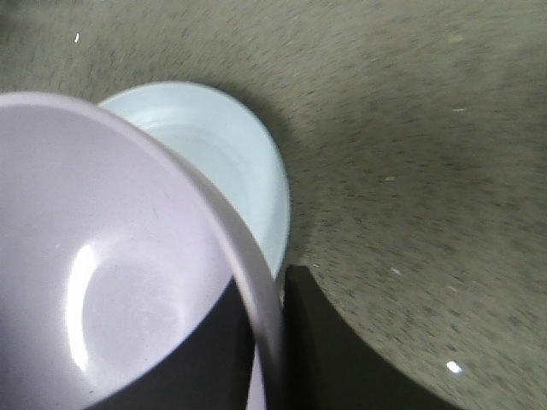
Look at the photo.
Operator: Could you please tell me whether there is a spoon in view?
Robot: No, there is no spoon in view.
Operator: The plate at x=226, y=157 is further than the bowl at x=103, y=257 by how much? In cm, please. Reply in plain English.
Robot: The plate at x=226, y=157 is farther by 16.3 centimeters.
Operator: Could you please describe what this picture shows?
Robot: A pale, glossy, rounded dish with a dark rim edge is close to the camera, partly covering a light blue round dish on a speckled grey-brown surface.
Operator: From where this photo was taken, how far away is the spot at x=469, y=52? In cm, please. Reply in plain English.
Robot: Close to 31.4 centimeters.
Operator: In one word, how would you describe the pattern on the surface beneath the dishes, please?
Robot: Speckled
